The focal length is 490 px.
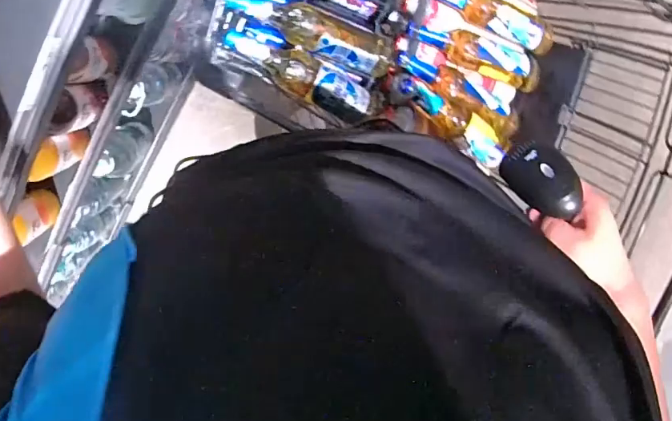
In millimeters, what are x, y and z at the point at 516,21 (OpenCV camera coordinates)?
(347, -329, 807)

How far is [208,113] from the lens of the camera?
134.6 centimetres

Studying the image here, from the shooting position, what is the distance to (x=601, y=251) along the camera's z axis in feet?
1.418

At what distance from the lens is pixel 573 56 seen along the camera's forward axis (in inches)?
31.81

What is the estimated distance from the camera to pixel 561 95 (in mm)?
817

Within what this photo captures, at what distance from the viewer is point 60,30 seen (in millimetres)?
452

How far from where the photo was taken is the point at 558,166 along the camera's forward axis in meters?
0.447

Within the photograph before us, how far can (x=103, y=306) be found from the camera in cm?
23.5

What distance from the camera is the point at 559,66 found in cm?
82.3

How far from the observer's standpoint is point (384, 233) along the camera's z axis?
1.012ft
